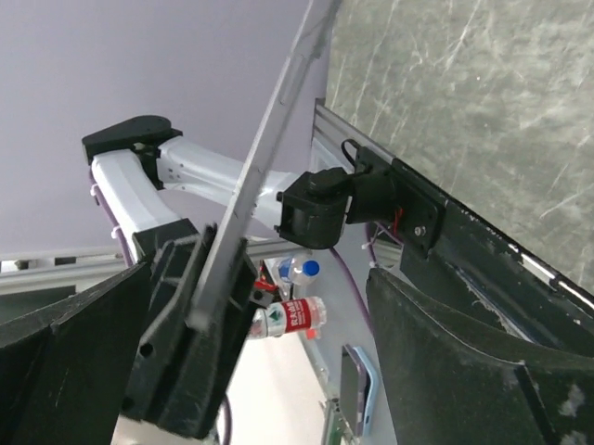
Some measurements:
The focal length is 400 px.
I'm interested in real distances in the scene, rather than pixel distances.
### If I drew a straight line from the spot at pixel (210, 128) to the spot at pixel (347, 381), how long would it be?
approx. 50.6 centimetres

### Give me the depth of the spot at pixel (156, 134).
approx. 51.8 centimetres

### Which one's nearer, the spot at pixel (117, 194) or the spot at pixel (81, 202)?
the spot at pixel (117, 194)

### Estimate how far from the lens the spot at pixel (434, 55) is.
approx. 43.3 centimetres

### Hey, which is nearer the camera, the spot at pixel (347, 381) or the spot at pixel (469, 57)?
the spot at pixel (469, 57)

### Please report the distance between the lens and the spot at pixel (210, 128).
approx. 71.5 centimetres

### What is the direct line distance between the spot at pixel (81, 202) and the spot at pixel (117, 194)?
approx. 35.2 centimetres

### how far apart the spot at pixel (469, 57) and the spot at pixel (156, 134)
approx. 37.3 centimetres

